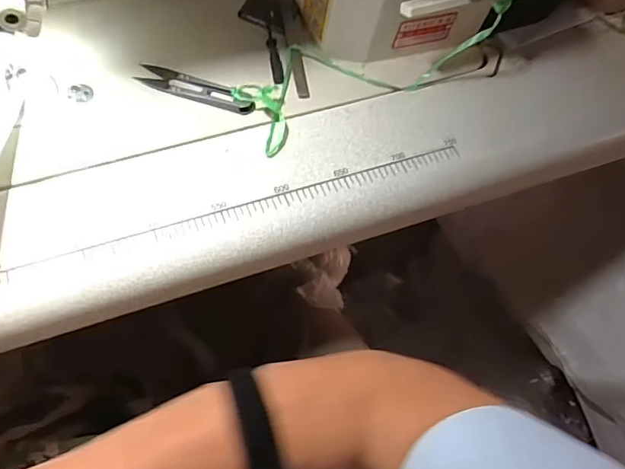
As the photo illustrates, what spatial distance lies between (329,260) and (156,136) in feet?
0.798

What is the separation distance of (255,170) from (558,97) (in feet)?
0.899

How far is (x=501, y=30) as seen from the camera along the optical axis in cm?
46.7

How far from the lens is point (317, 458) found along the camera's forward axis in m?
0.233

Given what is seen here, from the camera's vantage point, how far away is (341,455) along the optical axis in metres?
0.232

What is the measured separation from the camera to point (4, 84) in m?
0.371

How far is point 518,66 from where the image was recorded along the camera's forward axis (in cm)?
46.0

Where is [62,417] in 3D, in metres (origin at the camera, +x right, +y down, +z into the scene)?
(-0.247, 0.181, 0.458)

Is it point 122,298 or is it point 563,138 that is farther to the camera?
point 563,138

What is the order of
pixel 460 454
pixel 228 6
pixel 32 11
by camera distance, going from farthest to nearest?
pixel 228 6 > pixel 32 11 > pixel 460 454

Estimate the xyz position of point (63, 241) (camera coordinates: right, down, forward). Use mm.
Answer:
(-173, 5, 331)

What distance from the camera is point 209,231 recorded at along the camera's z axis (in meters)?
0.351

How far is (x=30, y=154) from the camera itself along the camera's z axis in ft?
1.175

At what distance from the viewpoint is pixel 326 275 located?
558 millimetres

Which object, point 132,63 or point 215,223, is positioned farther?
point 132,63

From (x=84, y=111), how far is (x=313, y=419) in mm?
299

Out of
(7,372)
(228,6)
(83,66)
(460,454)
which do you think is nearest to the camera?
(460,454)

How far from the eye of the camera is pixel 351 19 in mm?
411

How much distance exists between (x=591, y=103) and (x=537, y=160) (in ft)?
0.272

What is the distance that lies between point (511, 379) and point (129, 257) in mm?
648

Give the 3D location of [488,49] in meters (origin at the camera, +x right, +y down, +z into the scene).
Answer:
(0.154, -0.162, 0.463)

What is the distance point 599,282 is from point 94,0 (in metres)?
0.604

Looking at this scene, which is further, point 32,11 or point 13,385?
point 13,385
